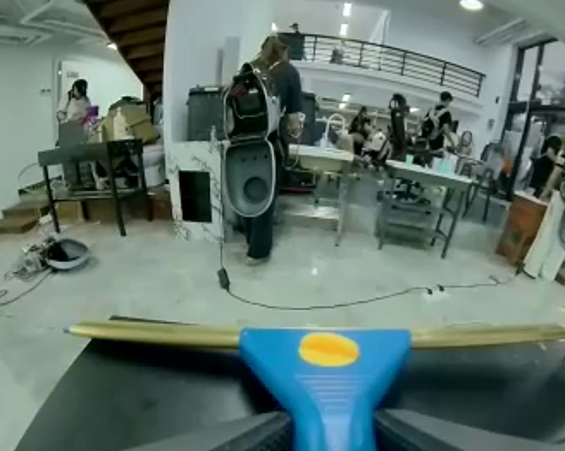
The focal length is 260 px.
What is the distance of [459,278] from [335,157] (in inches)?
56.76

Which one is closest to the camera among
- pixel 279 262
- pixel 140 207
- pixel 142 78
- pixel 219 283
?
pixel 219 283

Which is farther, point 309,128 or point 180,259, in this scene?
point 309,128

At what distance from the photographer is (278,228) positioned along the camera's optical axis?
2.605 m

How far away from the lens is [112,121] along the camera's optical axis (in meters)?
2.421

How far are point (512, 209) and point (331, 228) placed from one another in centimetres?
200.9

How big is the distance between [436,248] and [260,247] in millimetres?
1785

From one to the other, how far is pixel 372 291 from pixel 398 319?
30.1cm

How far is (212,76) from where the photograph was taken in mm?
3306

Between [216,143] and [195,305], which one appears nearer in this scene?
[195,305]

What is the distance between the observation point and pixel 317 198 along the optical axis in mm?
2559

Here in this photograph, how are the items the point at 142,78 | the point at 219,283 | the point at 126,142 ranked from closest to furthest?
the point at 219,283 < the point at 126,142 < the point at 142,78

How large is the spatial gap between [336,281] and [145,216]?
2223 mm

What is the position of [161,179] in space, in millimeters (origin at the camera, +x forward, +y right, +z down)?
(3054, -1414, -563)

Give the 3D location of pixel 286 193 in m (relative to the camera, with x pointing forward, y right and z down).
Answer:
(2.807, 0.042, -0.338)

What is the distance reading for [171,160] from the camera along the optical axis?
2.136m

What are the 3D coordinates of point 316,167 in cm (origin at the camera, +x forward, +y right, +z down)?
(222.0, 27.4, -49.2)

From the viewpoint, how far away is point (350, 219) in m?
2.671

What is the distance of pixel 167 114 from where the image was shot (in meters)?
2.623

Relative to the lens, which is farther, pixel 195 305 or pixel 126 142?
pixel 126 142

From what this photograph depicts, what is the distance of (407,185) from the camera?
2.688 metres

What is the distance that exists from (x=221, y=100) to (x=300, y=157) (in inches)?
40.90

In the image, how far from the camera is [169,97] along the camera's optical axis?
8.439 feet
